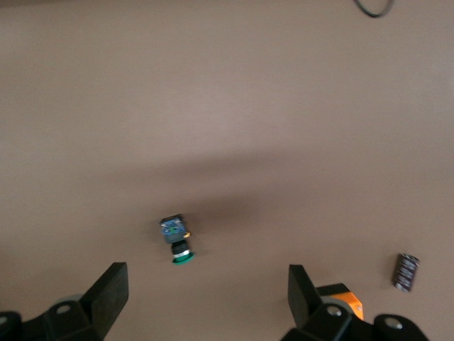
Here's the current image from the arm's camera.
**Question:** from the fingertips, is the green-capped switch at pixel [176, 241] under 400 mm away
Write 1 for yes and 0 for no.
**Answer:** 1

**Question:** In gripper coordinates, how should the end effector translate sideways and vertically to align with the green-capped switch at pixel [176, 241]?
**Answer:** left 74 mm; down 93 mm

